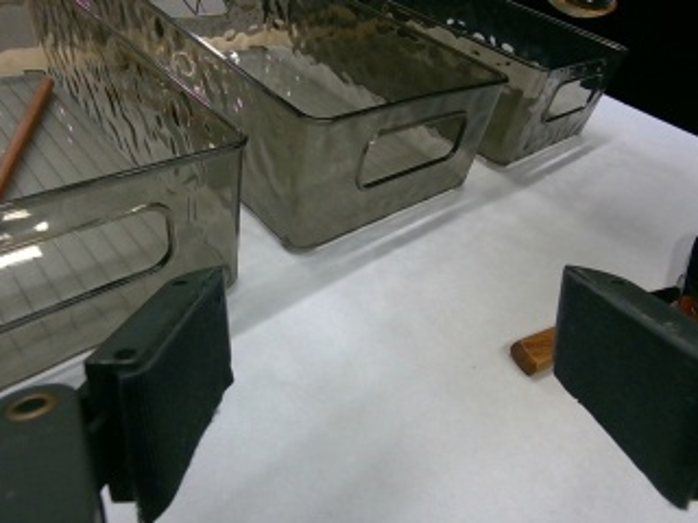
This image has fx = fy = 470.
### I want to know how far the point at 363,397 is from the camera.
Close to 191 millimetres.

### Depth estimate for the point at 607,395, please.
That's 84 millimetres.

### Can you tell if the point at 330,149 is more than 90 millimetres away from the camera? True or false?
True

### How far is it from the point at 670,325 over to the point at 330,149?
Just about 161 millimetres.

